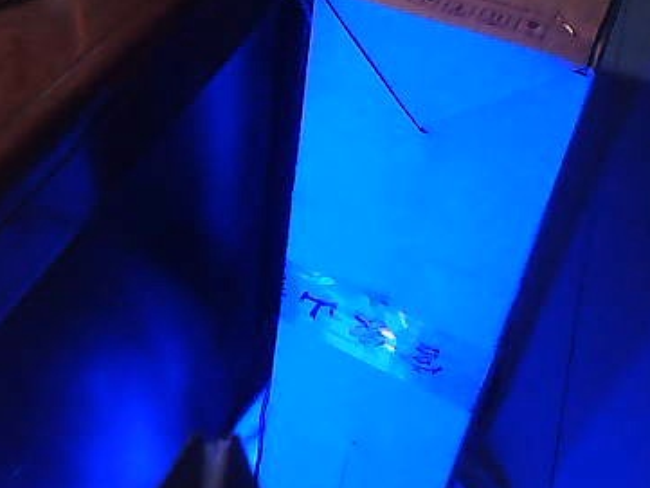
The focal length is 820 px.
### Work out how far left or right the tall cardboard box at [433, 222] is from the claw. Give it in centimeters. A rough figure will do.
7 cm to the right

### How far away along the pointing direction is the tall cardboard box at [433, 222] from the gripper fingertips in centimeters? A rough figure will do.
23 cm

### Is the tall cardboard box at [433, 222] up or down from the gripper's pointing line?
down

